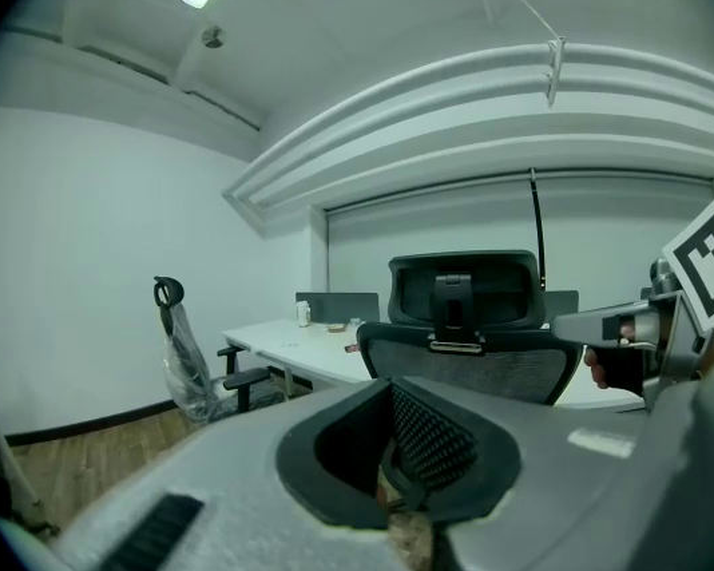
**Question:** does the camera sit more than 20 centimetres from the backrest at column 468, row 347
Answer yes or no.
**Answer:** Yes

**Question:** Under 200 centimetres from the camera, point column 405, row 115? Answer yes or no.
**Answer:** Yes

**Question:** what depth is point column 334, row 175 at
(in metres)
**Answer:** 1.53 metres

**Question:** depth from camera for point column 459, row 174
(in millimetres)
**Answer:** 1118 millimetres

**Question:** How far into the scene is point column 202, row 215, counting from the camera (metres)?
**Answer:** 1.65 metres

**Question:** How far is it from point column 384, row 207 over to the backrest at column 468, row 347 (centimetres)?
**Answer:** 141 centimetres

